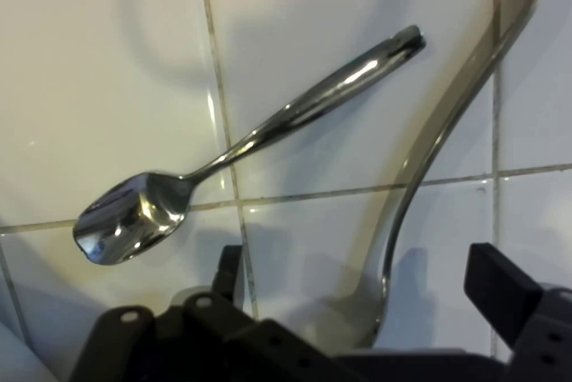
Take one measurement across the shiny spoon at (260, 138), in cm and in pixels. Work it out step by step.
Real size: about 16.4 cm
Edges: (79, 248), (424, 41)
Apparent size = sqrt((424 - 79)^2 + (248 - 41)^2) = 402 px
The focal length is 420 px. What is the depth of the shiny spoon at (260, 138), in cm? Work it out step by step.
Distance from the camera = focal length * real size / apparent size = 420 * 16.4 / 402 = 17.1 cm
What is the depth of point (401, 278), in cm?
19.8
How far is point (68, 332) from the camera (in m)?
0.21
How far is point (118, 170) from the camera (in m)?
0.18
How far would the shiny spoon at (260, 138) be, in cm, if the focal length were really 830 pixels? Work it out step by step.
Distance from the camera = focal length * real size / apparent size = 830 * 16.4 / 402 = 33.9 cm
